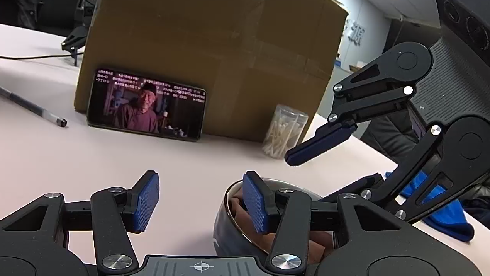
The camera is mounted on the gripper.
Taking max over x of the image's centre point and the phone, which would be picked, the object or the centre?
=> the centre
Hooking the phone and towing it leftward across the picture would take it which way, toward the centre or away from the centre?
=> away from the centre
